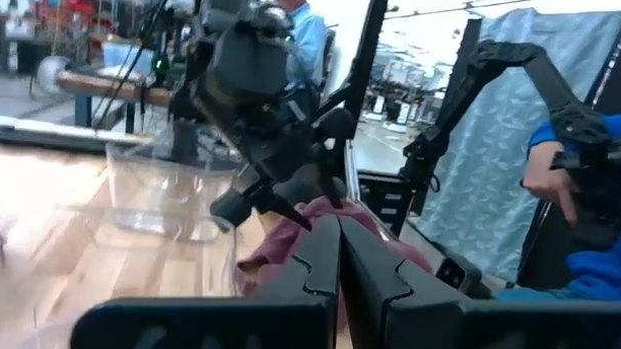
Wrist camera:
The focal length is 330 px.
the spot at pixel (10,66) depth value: 3976 millimeters.
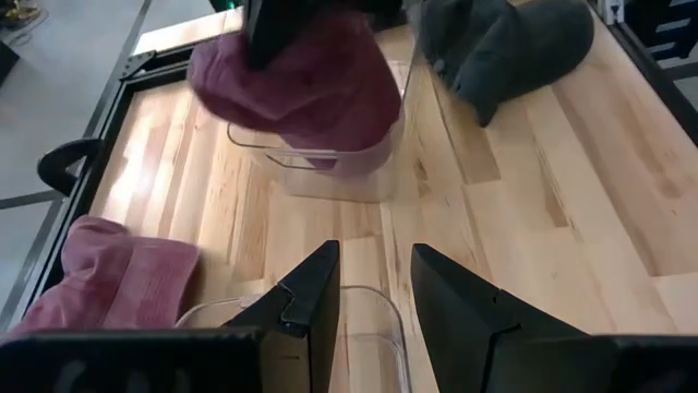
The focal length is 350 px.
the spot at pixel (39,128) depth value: 2308 millimeters.
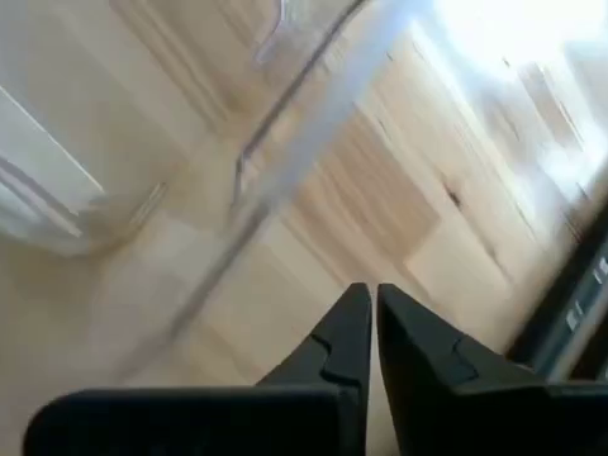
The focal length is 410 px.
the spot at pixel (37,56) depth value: 152 millimeters.
